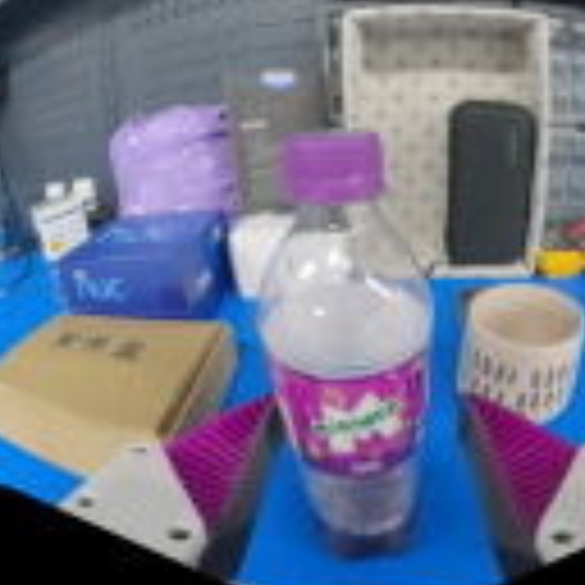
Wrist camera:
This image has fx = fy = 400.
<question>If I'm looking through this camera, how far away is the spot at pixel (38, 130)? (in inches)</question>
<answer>36.4</answer>
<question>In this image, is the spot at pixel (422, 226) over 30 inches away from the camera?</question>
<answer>Nope</answer>
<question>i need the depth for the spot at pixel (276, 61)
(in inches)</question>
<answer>26.0</answer>
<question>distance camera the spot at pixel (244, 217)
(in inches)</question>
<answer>21.5</answer>
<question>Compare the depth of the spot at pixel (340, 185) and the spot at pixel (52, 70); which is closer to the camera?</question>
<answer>spot at pixel (340, 185)</answer>
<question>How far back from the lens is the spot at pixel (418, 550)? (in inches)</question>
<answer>8.1</answer>
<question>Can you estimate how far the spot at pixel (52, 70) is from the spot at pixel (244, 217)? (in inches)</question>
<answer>32.9</answer>
